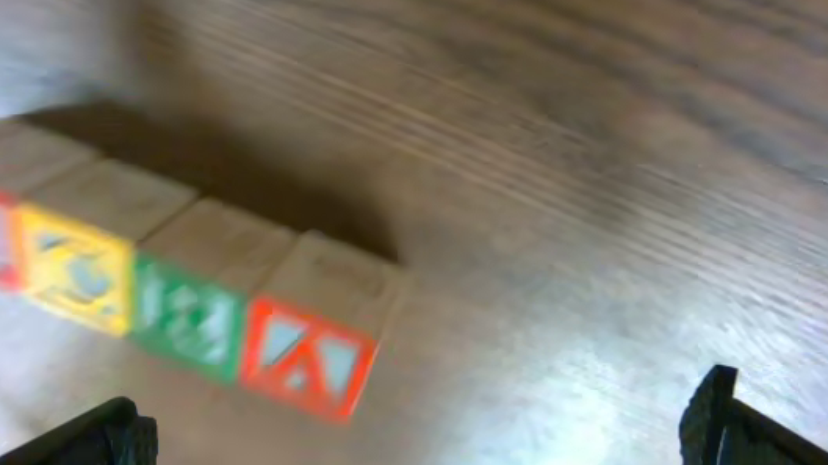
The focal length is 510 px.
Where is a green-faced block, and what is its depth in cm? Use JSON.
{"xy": [187, 310], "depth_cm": 12.0}
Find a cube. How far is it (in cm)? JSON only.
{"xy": [329, 295], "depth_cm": 12.0}
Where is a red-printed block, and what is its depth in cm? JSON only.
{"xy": [309, 357], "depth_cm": 11.8}
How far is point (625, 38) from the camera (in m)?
0.097
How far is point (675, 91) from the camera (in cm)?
9.9
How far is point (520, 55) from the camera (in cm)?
10.3
